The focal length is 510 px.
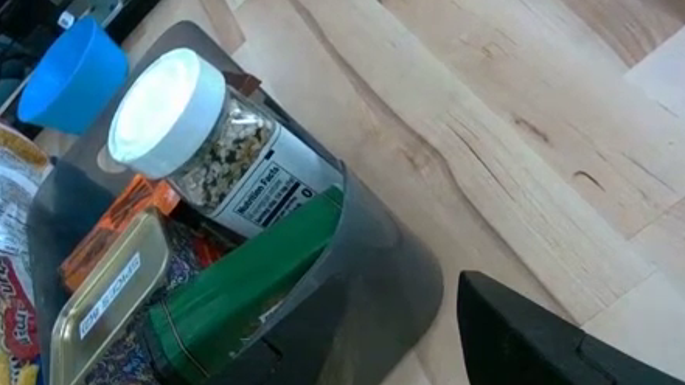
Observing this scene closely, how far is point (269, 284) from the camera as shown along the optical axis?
6.08 inches

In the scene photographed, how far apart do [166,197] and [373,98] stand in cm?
12.5

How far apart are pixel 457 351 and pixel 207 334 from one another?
9.2cm

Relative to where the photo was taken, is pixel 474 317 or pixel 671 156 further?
pixel 671 156

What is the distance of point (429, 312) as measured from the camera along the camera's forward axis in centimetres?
19.3

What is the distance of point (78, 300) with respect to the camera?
0.657 ft

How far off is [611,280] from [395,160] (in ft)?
0.380

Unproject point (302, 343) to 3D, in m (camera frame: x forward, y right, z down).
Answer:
(0.072, -0.006, 0.022)

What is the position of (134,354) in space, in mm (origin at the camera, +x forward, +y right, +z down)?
(161, -66, 52)

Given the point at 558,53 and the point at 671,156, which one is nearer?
the point at 671,156

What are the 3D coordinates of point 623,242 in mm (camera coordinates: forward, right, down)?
(167, 97, 17)

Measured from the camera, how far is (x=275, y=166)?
0.184 metres

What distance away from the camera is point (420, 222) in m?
0.223

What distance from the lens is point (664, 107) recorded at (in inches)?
7.08

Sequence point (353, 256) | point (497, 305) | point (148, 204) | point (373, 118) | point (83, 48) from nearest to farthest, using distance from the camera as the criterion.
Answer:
point (497, 305), point (353, 256), point (148, 204), point (373, 118), point (83, 48)

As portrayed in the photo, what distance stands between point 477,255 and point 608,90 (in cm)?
8.4

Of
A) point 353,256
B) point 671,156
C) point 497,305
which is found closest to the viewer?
point 497,305

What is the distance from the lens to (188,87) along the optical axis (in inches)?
6.50

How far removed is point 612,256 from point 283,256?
112mm

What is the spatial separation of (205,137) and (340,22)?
0.195m

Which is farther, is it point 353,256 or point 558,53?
point 558,53

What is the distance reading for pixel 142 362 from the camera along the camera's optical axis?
163 mm

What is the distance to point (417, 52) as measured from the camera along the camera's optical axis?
0.276 metres
